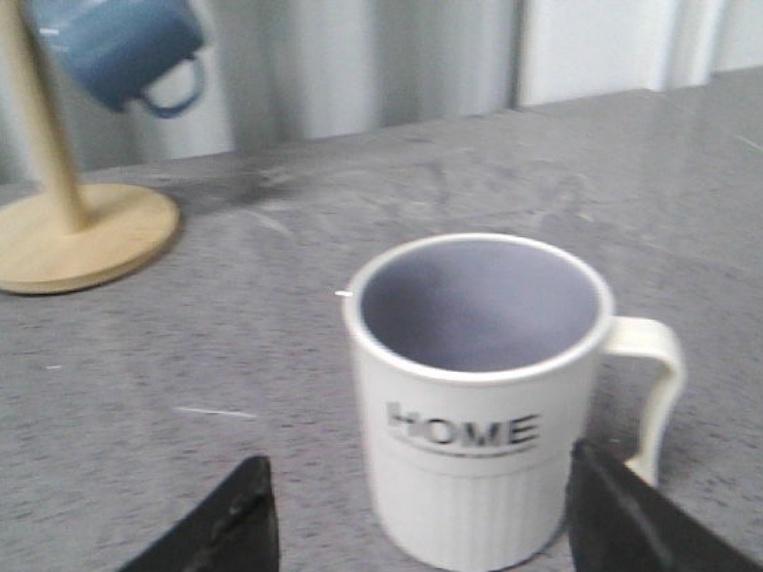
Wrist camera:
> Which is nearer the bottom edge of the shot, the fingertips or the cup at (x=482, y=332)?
the fingertips
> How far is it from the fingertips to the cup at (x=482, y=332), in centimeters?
15.3
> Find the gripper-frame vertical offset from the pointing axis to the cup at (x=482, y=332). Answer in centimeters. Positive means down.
2.9
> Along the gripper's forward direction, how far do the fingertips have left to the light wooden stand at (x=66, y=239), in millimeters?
319
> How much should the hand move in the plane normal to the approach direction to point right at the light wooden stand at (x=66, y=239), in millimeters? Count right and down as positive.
[-221, 36]
